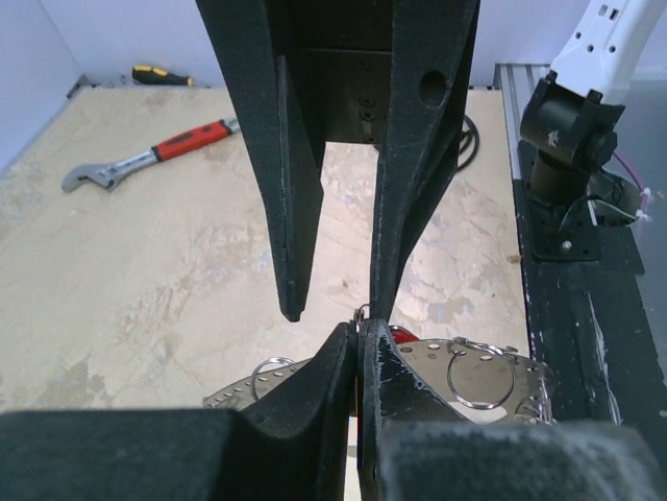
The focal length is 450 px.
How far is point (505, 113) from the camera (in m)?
0.657
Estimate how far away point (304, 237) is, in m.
0.154
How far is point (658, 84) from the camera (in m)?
0.672
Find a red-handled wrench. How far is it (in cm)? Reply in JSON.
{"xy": [105, 174], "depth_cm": 59.5}
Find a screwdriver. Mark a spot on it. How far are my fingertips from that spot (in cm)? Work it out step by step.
Where the fingertips would meet: pixel (363, 328), depth ≈ 14.8 cm
Screwdriver: pixel (148, 75), depth ≈ 77.7 cm
Ahead = object depth − fingertip depth = 77.7 − 14.8 = 62.9 cm
Right of the fingertips ≈ -41.0 cm
Down from the fingertips ≈ -33.7 cm
Distance = √(ahead² + right² + down²) = √(62.9² + (-41.0)² + (-33.7)²) = 82.3 cm
